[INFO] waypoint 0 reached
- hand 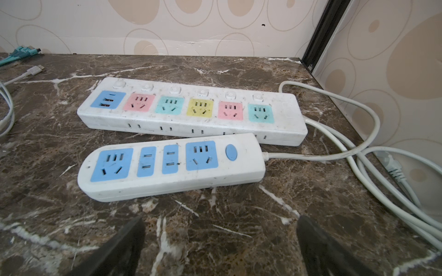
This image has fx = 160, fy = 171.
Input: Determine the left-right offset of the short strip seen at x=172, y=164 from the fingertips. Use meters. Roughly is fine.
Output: 0.05m left, more or less.
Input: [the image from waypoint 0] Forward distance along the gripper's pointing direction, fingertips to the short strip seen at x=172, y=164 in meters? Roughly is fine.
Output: Roughly 0.07m.
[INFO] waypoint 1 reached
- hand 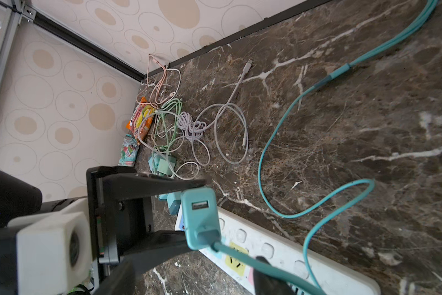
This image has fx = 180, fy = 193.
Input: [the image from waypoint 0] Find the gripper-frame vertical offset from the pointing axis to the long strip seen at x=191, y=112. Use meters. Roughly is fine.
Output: Moving 0.02m up aligns it.
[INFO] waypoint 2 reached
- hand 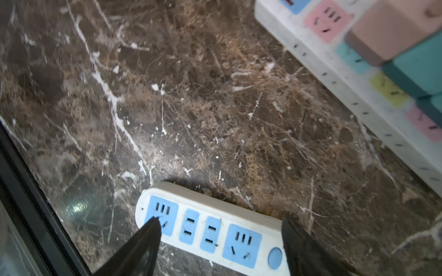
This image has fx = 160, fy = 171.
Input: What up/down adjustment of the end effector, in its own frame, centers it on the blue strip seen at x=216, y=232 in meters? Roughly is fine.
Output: 0.07m down in the wrist view.
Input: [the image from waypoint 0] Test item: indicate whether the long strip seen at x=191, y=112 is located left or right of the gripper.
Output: Left for the long strip seen at x=191, y=112.
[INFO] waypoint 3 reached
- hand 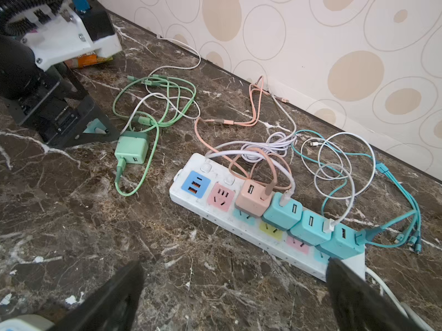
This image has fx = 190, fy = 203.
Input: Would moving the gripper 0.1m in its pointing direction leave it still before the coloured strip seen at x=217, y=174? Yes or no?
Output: yes
